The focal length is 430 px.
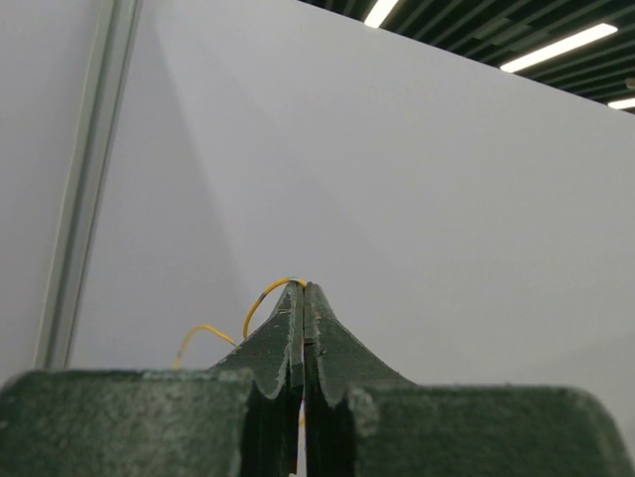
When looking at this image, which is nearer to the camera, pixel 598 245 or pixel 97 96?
pixel 97 96

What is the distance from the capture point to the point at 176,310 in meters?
0.559

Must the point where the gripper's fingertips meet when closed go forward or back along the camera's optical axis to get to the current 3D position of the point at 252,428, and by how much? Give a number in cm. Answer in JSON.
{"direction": "back", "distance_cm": 11.5}

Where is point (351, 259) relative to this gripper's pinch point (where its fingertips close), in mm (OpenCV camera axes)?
(51, 10, 434)

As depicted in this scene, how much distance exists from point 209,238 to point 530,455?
55.4 centimetres

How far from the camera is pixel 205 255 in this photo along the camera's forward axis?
1.839 feet

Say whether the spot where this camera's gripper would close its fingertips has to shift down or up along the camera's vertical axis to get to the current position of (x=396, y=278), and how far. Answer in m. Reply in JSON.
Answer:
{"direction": "down", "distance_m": 0.036}

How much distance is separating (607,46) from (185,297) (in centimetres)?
389.4

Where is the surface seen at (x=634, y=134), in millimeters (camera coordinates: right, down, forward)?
(438, -143, 599)

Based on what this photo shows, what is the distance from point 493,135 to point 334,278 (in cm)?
29.0

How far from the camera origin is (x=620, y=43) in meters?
3.175

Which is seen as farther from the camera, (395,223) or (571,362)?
(571,362)

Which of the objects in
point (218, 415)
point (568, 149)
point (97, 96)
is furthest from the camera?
point (568, 149)

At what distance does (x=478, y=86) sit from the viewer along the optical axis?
1.897 feet

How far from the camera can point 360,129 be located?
0.571m

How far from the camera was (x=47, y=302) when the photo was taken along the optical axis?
53.4 cm

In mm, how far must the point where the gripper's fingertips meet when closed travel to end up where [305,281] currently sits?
429

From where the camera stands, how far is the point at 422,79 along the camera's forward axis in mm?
572

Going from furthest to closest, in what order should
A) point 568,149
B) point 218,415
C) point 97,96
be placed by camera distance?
point 568,149
point 97,96
point 218,415

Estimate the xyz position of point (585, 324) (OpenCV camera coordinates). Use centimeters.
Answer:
(38.5, 12.3, 61.9)

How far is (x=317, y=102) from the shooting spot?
1.850 feet

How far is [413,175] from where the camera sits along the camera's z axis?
0.582 metres

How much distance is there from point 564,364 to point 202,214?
55.4 centimetres

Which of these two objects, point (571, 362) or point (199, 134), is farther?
point (571, 362)

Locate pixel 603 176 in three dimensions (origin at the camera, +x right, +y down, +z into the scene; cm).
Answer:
(39.8, -8.6, 60.2)

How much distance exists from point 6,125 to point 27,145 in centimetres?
3.1

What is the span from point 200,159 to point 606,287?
0.594m
